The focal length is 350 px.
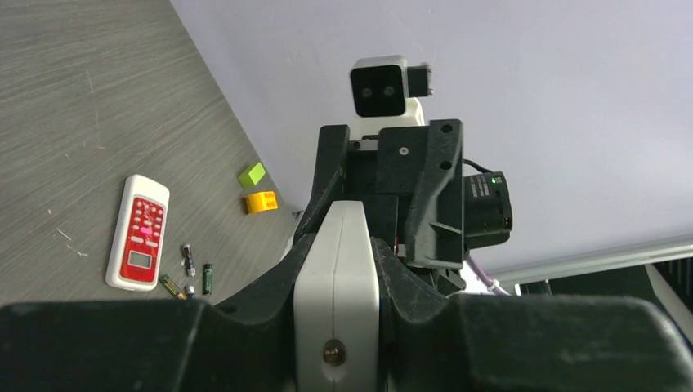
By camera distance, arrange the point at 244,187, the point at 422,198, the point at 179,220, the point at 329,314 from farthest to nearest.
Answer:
the point at 244,187
the point at 179,220
the point at 422,198
the point at 329,314

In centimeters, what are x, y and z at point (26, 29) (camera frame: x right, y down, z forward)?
(-33.1, -17.3, 36.3)

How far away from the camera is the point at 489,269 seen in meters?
0.81

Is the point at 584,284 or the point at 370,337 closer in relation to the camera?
the point at 370,337

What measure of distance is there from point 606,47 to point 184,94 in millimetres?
667

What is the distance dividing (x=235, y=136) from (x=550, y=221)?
65.1 cm

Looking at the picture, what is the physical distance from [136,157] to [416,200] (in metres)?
0.40

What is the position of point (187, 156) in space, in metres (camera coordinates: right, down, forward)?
(-0.238, -0.061, 0.526)

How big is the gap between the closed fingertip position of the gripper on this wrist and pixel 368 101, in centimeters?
16.3

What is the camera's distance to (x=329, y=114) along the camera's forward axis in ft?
2.19

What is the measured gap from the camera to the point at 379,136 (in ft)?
0.86

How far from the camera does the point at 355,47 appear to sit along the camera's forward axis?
1.966 feet

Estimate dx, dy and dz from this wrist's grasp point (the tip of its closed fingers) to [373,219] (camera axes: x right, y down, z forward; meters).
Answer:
(0.022, -0.003, 0.098)

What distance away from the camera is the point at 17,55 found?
0.35 m

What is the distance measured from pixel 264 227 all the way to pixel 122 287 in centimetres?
30.2

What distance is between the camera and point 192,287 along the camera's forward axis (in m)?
0.47

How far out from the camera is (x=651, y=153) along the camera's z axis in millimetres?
619

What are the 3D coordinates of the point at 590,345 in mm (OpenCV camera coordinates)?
(22, 13, 31)

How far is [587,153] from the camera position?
2.095 feet

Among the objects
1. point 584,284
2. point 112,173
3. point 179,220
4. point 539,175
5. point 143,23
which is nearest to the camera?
point 112,173

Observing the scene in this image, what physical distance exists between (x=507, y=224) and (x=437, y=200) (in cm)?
11.0

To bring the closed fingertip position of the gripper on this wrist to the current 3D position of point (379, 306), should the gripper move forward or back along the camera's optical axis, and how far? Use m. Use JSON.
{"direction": "back", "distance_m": 0.069}

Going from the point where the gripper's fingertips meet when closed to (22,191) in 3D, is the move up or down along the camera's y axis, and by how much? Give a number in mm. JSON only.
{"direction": "up", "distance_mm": 23}

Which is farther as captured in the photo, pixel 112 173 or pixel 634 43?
pixel 634 43

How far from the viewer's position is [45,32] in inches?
14.96

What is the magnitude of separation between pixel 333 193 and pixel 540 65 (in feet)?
1.71

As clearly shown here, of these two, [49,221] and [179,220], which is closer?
[49,221]
